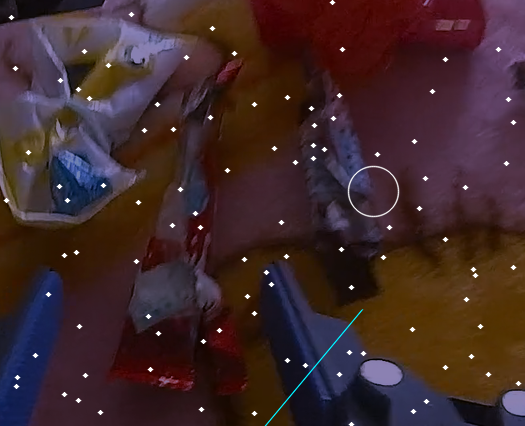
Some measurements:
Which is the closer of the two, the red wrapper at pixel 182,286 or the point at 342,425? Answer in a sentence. I'd say the point at 342,425.
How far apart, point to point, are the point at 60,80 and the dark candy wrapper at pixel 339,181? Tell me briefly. Straight line: 0.101 m.
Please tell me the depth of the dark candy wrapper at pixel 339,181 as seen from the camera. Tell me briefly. Looks like 0.134 m.
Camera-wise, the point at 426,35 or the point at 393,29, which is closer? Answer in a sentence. The point at 393,29 is closest.
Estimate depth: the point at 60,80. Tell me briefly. Looks like 0.157 m.
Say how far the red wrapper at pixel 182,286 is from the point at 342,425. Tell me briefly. About 0.064 m, straight-line.
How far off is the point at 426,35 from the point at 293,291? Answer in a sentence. They're about 0.124 m apart.
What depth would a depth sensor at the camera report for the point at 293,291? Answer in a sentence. It's roughly 0.108 m from the lens.
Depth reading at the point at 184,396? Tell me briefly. Roughly 0.126 m.
